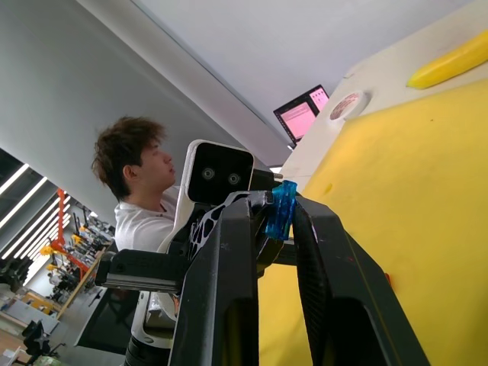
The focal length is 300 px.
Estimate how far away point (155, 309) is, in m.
0.274
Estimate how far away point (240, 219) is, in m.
0.079
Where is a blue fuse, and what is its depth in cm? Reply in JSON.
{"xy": [281, 210], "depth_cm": 10.0}
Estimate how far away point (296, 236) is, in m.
0.089
